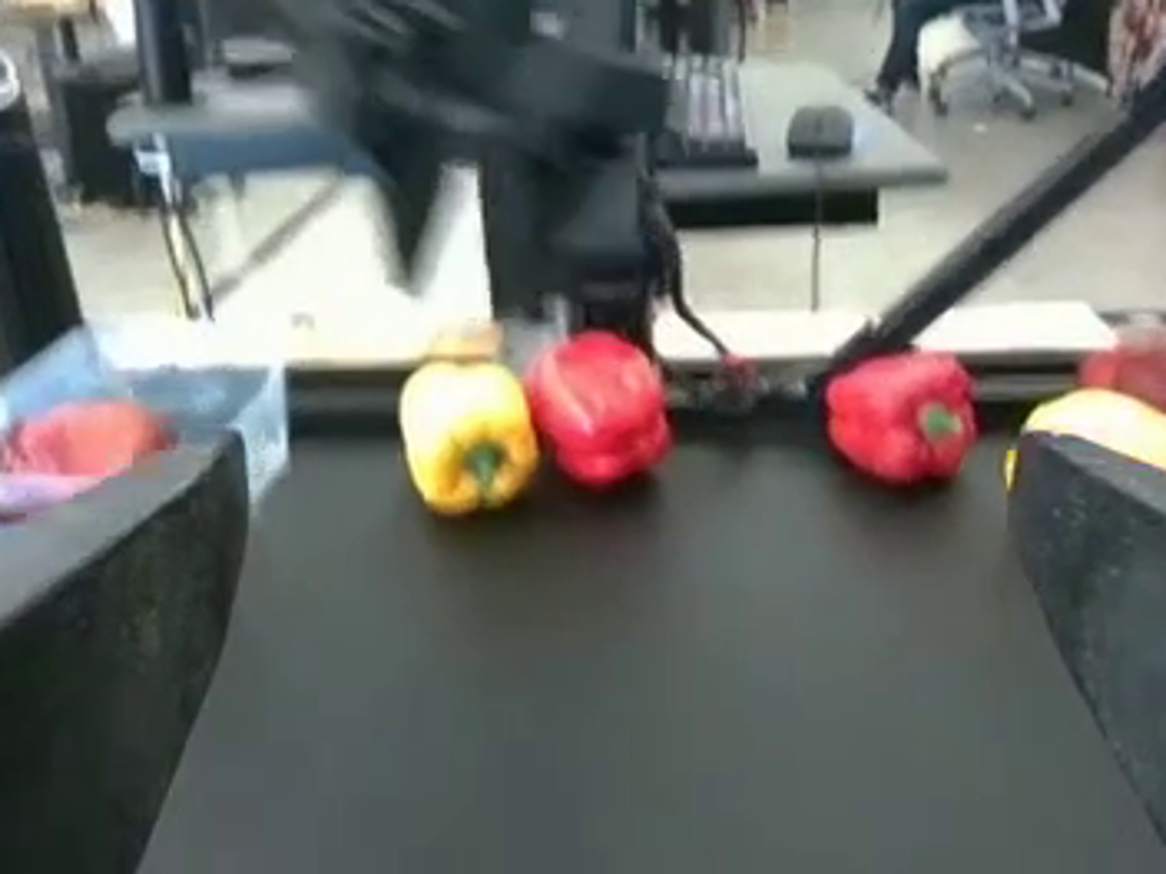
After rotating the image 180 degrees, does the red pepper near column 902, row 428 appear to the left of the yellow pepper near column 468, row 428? yes
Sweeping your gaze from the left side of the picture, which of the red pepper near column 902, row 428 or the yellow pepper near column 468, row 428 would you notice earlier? the yellow pepper
